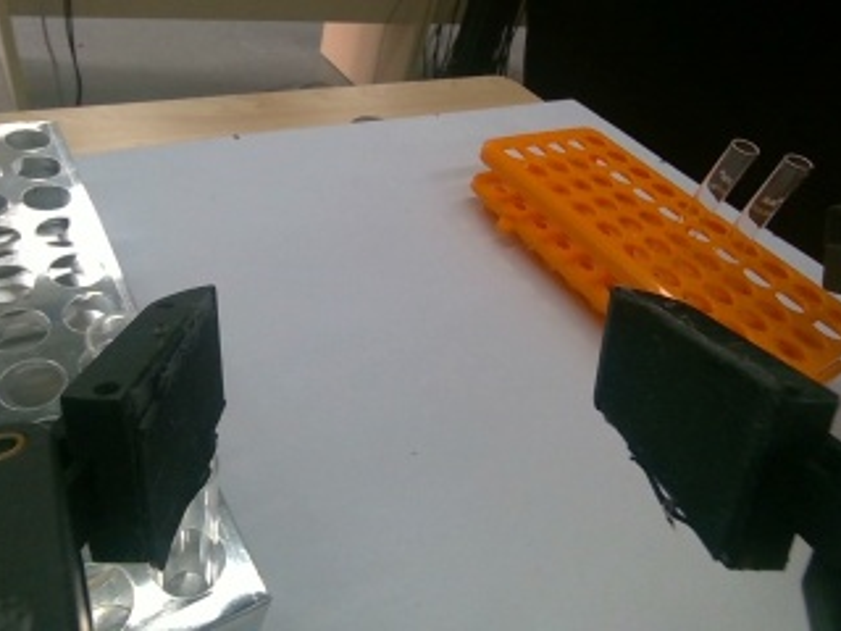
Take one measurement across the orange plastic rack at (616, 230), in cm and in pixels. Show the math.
True size ≈ 24.0 cm
Opposite edges: (487, 142), (824, 379)
Size in the image = √((824 − 487)² + (379 − 142)²) = 412 px
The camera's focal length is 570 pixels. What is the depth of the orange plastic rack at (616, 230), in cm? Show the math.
Depth = focal length × true size ÷ size in the image = 570 × 24.0 ÷ 412 = 33.2 cm
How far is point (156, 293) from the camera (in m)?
0.307
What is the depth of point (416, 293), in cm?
34.9
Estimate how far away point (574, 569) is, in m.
0.244
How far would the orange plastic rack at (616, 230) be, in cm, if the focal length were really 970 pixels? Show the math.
Depth = focal length × true size ÷ size in the image = 970 × 24.0 ÷ 412 = 56.5 cm
